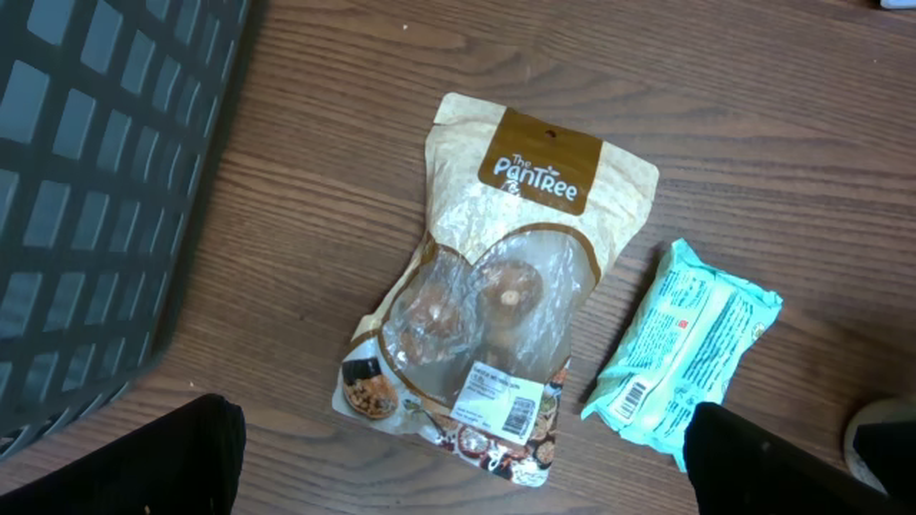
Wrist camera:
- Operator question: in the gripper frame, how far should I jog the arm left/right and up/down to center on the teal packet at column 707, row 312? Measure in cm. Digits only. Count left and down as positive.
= -15.2, +8.2
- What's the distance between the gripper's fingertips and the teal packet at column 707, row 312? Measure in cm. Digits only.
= 24.1
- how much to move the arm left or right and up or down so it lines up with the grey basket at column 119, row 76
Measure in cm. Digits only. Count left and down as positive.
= +14.1, -5.6
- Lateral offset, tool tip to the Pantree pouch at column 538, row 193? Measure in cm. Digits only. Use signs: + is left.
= -4.8
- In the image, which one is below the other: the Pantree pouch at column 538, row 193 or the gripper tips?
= the gripper tips
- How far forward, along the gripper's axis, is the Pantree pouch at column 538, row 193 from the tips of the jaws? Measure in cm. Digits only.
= 20.2
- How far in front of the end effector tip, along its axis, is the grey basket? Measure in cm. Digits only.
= 13.4
